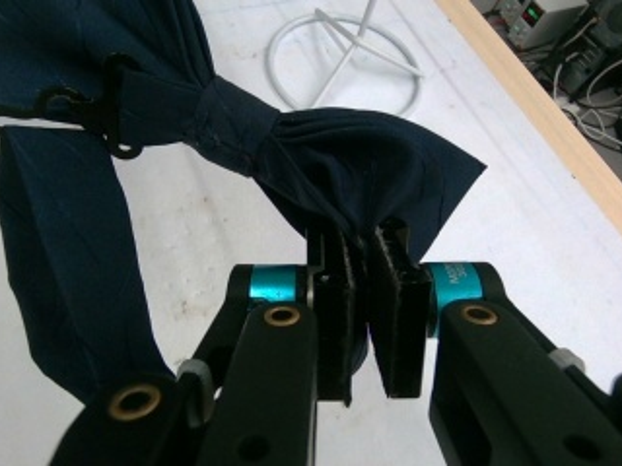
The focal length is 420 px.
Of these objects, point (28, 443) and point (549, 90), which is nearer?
point (28, 443)

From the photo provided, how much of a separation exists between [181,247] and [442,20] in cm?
34.7

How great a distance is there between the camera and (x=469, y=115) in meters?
0.371

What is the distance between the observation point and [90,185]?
0.090m

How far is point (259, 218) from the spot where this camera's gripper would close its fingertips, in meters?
0.185

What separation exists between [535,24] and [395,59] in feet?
4.335

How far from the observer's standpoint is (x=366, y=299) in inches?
3.64

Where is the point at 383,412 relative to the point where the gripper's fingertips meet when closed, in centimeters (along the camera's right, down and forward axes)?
(3.5, 9.8, 13.7)

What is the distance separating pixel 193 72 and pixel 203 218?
0.617ft

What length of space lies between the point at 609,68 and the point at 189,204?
4.899 feet

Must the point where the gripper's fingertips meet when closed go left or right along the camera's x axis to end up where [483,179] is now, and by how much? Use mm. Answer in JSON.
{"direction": "right", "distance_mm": 131}

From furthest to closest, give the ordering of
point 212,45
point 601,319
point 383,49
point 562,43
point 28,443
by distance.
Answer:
1. point 562,43
2. point 383,49
3. point 212,45
4. point 601,319
5. point 28,443

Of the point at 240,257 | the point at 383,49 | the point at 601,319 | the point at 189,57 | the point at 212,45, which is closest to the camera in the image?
the point at 189,57

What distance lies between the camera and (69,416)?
0.726 feet

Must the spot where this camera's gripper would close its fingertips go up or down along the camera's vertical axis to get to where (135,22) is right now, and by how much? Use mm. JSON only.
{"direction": "up", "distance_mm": 59}

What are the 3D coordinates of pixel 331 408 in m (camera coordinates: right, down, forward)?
(0.012, 0.102, 0.245)

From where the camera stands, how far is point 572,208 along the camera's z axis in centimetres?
34.4

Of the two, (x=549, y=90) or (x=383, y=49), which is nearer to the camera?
(x=383, y=49)

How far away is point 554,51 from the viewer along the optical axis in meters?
1.340

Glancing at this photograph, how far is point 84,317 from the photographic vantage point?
8.6 centimetres

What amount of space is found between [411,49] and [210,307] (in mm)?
302

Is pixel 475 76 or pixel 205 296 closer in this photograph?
pixel 205 296

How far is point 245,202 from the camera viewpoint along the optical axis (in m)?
0.295

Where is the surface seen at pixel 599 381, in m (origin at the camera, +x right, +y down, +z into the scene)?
(0.194, 0.100, 0.282)

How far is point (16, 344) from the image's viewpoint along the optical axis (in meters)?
0.232

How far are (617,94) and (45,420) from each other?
5.737 feet

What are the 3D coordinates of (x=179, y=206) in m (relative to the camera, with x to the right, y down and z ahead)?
(-0.089, -0.018, 0.284)
